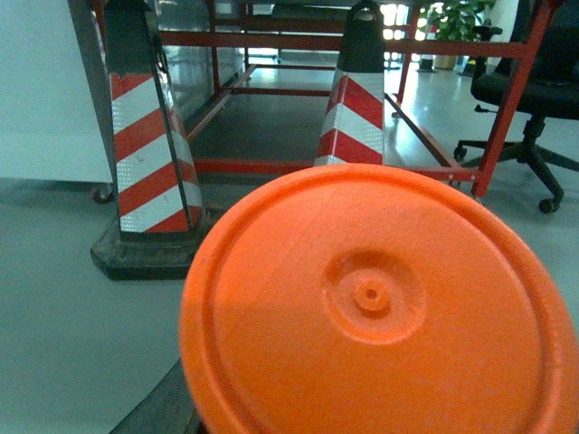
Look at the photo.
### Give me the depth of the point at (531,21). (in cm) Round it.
~107 cm

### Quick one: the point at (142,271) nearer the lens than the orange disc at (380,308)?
no

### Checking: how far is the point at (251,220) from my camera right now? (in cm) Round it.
~8 cm

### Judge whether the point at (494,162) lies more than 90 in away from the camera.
no

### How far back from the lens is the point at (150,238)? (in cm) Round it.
~99 cm

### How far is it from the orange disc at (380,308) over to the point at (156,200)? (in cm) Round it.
~96 cm

